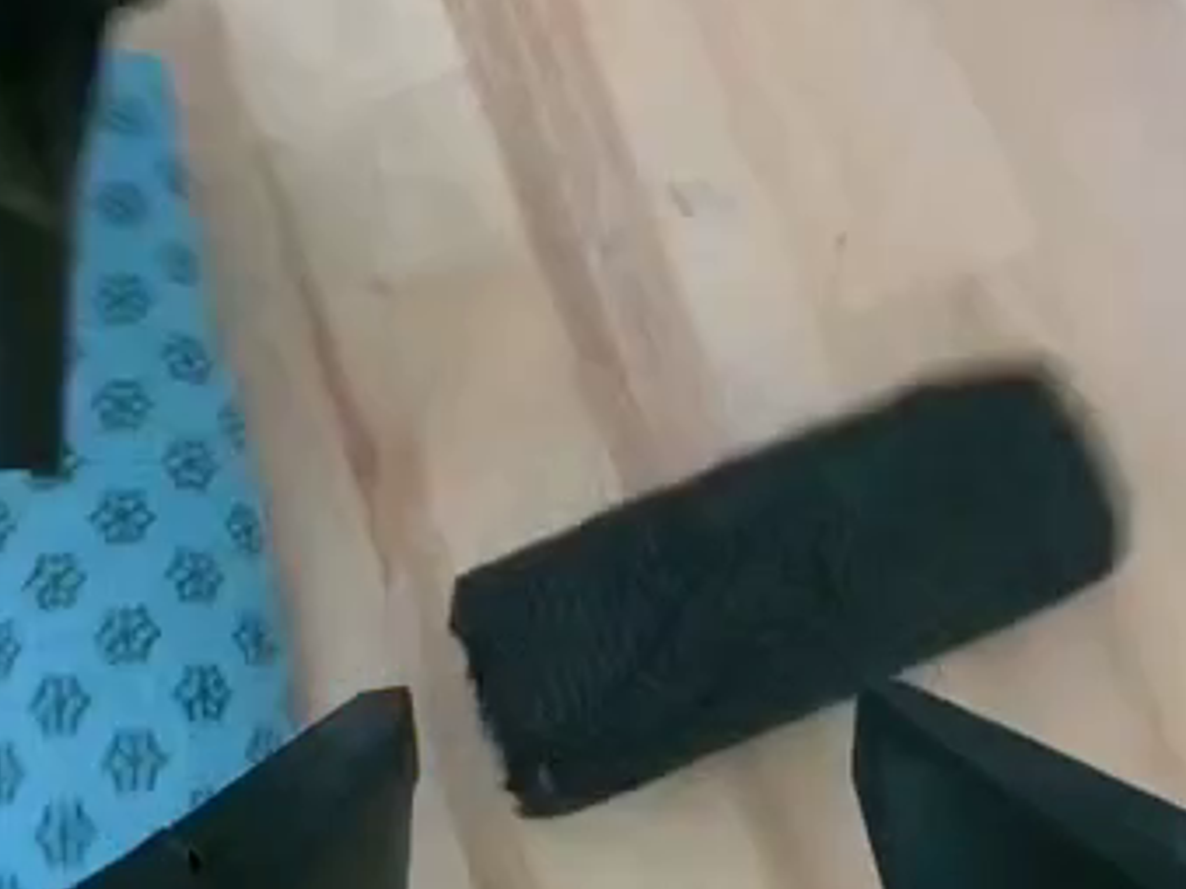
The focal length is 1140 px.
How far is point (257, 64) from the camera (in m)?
0.260
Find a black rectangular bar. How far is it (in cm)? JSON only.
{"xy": [788, 579], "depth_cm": 18.8}
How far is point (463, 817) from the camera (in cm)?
21.1
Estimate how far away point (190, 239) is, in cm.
21.5
